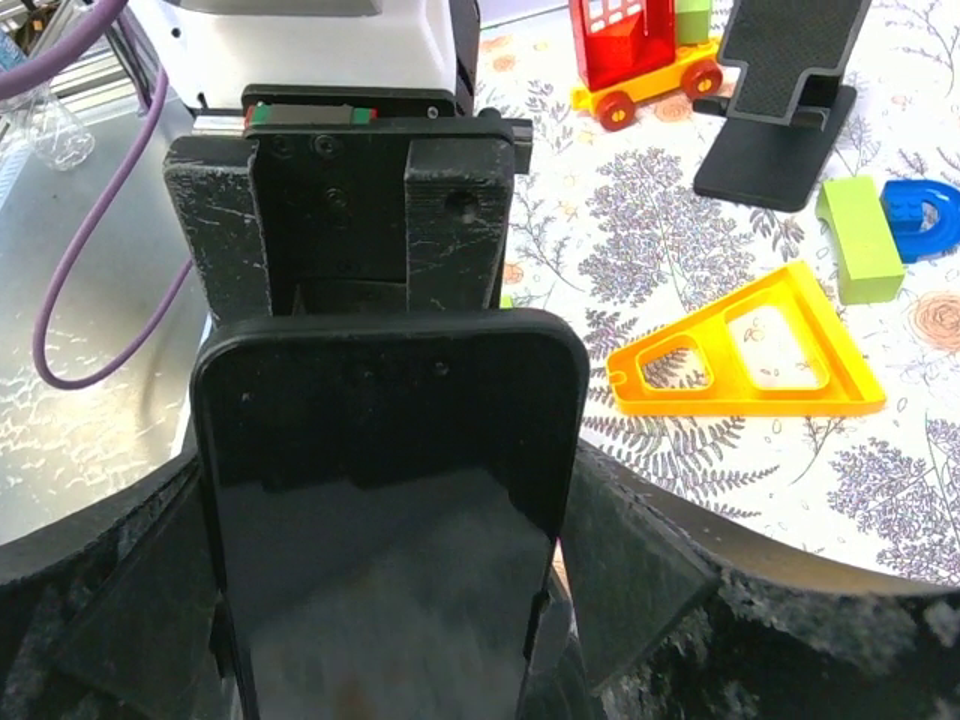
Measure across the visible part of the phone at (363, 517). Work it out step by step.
True size ≈ 6.7 cm
Edge pixels: (208, 521), (562, 512)
Size in pixels = √((562 - 208)² + (521 - 512)²) = 354 px
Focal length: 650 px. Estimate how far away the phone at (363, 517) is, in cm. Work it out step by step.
Depth = focal length × true size / size in pixels = 650 × 6.7 / 354 = 12.3 cm
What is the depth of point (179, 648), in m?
0.106
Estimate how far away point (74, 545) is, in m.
0.083
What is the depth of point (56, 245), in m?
0.666
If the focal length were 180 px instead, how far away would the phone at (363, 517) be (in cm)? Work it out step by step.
Depth = focal length × true size / size in pixels = 180 × 6.7 / 354 = 3.4 cm
